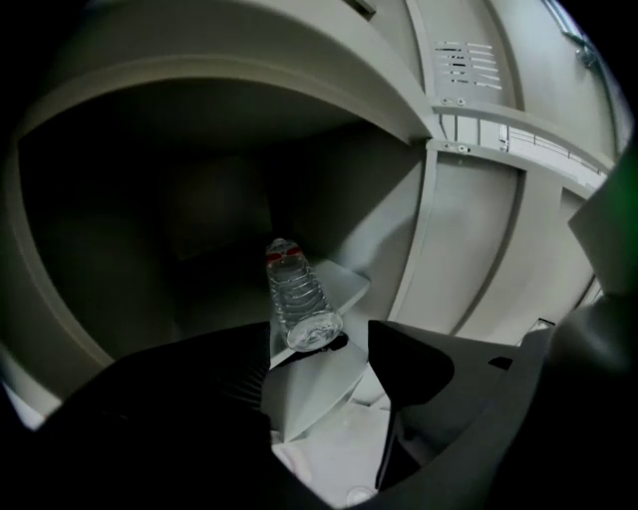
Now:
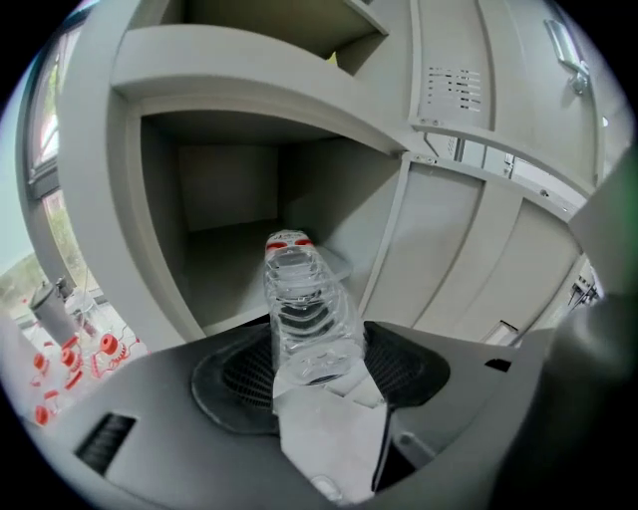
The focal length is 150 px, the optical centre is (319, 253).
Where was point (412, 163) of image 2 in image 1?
[439, 153]
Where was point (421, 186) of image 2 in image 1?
[449, 180]
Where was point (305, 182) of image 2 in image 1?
[302, 190]
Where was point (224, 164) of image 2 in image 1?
[208, 181]
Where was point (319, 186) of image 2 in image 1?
[319, 192]
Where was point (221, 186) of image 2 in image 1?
[208, 206]
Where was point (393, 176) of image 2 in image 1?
[412, 171]
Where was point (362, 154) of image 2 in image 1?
[369, 149]
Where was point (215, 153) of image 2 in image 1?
[196, 170]
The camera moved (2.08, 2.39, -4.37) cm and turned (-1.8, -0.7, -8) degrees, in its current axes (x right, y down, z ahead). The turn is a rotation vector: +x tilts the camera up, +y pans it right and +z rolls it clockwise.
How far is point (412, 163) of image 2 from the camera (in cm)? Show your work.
In image 1: (439, 153)
Lens distortion: too large to triangulate
Depth ~ 15.1 cm
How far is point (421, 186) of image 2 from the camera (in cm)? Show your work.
In image 1: (449, 180)
Lens distortion: too large to triangulate
Depth ~ 15.6 cm
